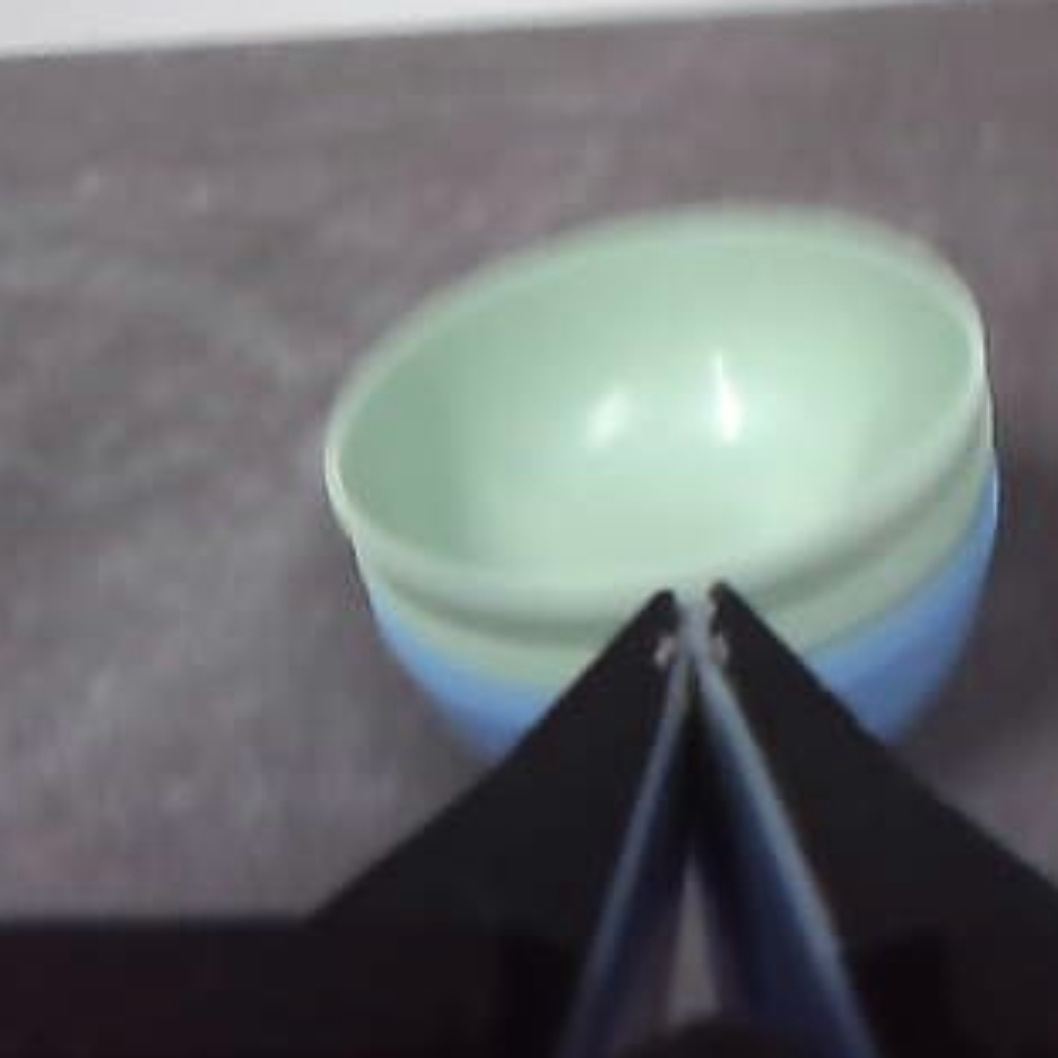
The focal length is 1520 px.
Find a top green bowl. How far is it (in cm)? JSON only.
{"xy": [652, 415], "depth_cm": 40.0}
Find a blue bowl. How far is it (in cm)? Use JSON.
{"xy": [924, 625], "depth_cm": 29.0}
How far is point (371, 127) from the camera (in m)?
0.733
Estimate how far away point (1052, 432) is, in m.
0.425
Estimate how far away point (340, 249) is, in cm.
61.3
